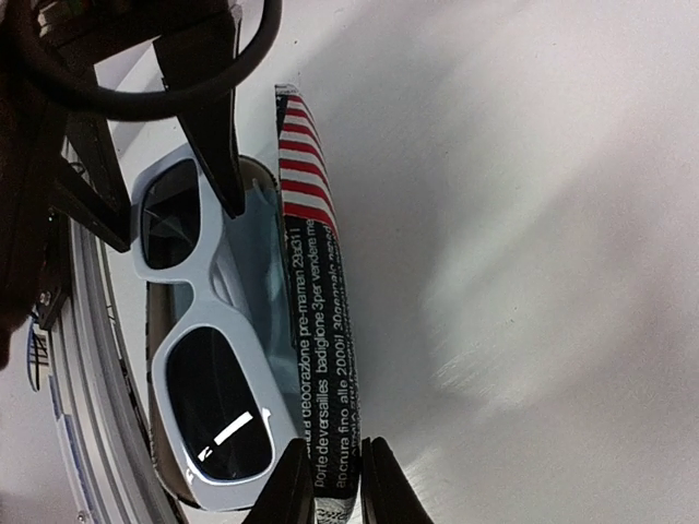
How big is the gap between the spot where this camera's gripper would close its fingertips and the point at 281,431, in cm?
1.8

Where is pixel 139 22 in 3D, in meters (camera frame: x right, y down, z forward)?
(-0.050, -0.059, 0.070)

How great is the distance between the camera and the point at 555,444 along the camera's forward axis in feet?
0.325

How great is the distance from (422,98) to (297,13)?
14.8 cm

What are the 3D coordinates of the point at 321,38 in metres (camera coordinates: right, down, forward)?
(-0.013, -0.142, 0.210)

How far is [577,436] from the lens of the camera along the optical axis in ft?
0.316

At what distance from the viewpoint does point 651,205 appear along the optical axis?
101mm

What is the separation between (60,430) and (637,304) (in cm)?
37.2

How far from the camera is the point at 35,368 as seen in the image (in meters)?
0.285

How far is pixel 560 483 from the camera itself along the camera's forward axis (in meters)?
0.094

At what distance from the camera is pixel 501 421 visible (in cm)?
11.0

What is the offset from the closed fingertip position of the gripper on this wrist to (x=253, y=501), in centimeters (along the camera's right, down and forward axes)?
(-2.6, 2.1, 0.3)

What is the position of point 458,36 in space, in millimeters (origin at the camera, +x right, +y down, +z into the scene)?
(59, -114, 160)

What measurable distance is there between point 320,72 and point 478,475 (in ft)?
0.698

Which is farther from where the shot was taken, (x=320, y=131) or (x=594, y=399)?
(x=320, y=131)

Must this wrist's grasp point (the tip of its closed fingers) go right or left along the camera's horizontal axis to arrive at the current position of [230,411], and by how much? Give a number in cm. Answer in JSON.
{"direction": "left", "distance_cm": 3.3}

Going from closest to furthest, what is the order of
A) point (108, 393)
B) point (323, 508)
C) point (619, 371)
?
point (323, 508) → point (619, 371) → point (108, 393)

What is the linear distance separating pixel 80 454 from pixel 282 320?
235 millimetres

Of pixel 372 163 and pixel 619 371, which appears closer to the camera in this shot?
pixel 619 371

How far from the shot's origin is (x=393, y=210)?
152mm

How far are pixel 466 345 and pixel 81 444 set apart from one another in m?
0.275

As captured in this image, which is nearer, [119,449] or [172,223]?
[172,223]

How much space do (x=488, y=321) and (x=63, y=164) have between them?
0.511ft

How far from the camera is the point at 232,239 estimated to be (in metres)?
0.128

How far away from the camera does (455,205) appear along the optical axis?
0.139 m

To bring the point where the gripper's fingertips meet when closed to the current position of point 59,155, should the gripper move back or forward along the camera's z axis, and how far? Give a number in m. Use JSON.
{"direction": "back", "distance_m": 0.052}

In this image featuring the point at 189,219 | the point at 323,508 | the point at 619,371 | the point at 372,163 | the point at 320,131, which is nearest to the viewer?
the point at 323,508
